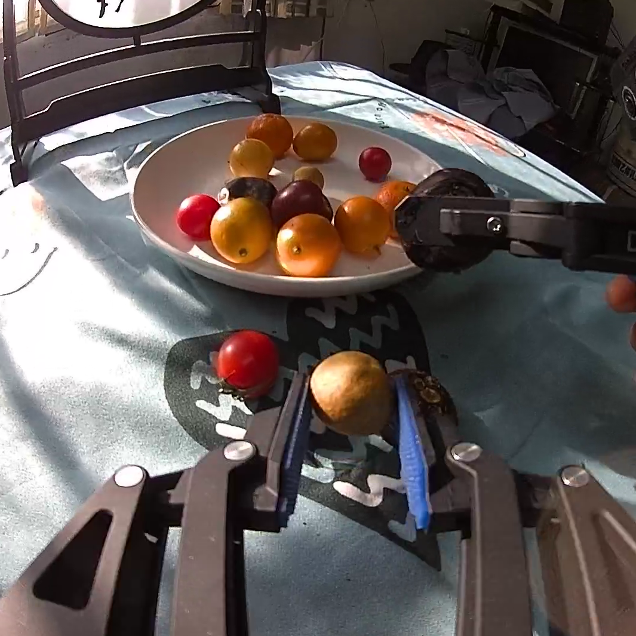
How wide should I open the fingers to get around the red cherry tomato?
3.1 cm
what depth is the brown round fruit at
11.4 cm
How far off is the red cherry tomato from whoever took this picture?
15.9 cm
